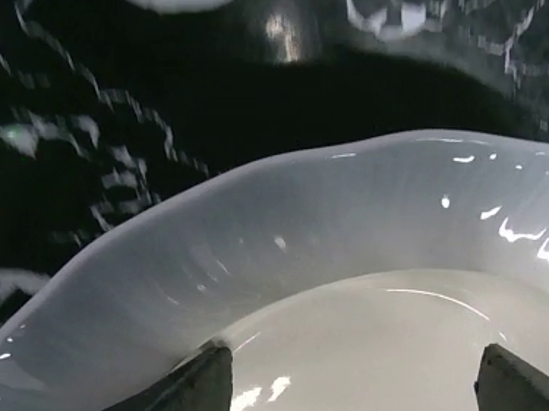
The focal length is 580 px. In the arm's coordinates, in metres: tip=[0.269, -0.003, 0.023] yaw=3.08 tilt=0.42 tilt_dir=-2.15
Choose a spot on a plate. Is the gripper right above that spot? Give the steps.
Plate: pixel (360, 296)
Where the gripper would land: (338, 329)
Error right in the picture ≈ 0.006 m
Error up in the picture ≈ 0.010 m
Picture right, in the arm's axes = (cos(yaw), sin(yaw)) = (cos(3.08), sin(3.08)) = (-0.998, 0.062)
Picture up, in the arm's axes = (-sin(yaw), cos(yaw)) = (-0.062, -0.998)
Move = error right · picture right + error up · picture up = 0.006 · (-0.998, 0.062) + 0.010 · (-0.062, -0.998) = (-0.007, -0.010) m
Goal = tip + move = (0.269, -0.003) + (-0.007, -0.010) = (0.262, -0.013) m
Distance to move = √((-0.007)² + (-0.010)²) = 0.012 m
Lined up (within 0.02 m)? 0.012 < 0.02, so yes
